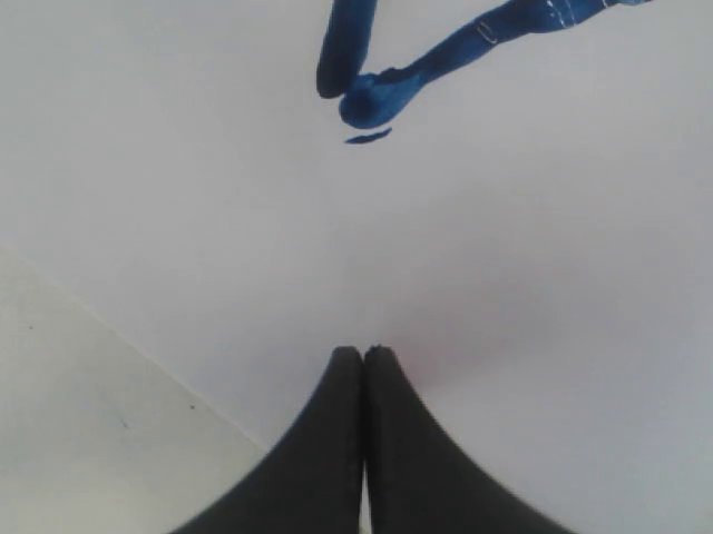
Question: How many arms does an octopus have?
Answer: An octopus has eight arms.

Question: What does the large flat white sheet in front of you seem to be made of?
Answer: Probably paper.

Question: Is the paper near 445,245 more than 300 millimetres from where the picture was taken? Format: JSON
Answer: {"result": false}

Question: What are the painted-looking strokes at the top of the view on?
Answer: They are on a flat white sheet that looks like paper.

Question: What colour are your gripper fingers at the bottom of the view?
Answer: Black or dark grey.

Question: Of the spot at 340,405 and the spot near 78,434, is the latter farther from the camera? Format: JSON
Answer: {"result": true}

